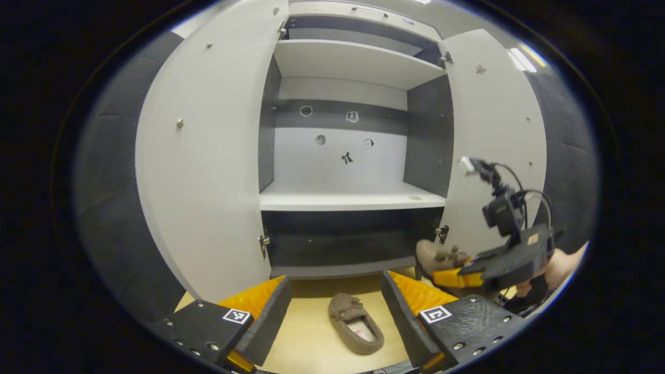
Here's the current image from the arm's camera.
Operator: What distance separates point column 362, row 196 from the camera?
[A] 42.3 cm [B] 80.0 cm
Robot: [A]
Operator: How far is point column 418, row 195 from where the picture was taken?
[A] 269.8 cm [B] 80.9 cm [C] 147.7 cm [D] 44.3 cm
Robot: [D]
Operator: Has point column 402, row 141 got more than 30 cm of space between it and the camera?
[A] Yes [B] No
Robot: [A]
